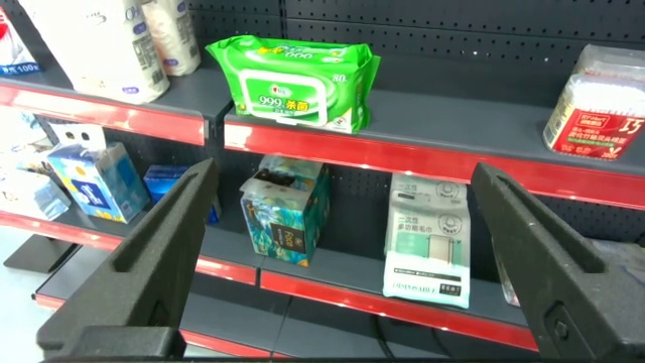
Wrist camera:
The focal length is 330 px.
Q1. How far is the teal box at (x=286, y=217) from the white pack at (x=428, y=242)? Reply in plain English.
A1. Around 30.4 cm, point to point.

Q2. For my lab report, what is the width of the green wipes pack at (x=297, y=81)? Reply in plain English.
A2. I'd put it at 10.7 cm.

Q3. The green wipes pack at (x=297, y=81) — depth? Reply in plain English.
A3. 39.5 cm or so.

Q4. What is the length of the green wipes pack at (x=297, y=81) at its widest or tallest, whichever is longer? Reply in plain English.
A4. It comes to about 18.7 cm.

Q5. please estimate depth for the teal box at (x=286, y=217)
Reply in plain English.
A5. That's 64.0 cm.

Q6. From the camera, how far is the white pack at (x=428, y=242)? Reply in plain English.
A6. Maybe 70.1 cm.

